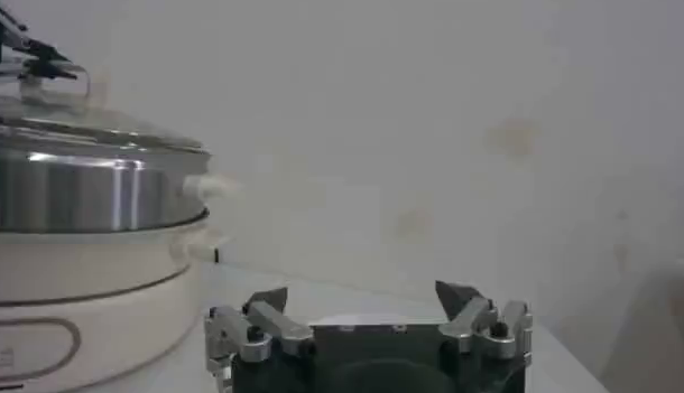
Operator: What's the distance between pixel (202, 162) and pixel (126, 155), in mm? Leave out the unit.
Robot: 86
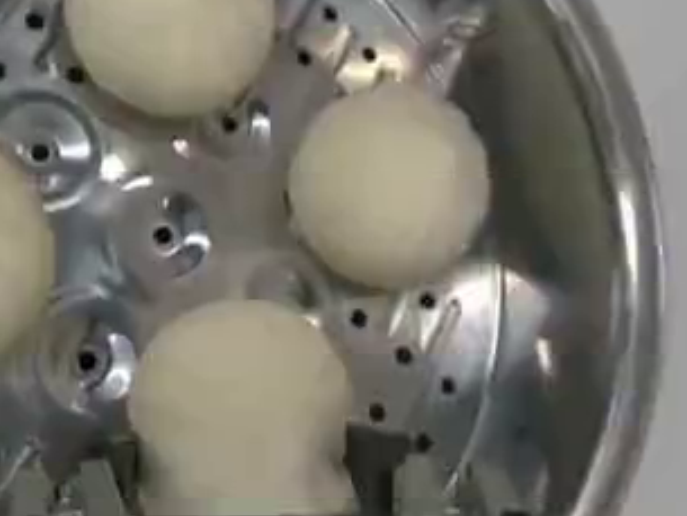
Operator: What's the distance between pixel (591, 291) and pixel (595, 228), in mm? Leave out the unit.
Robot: 21
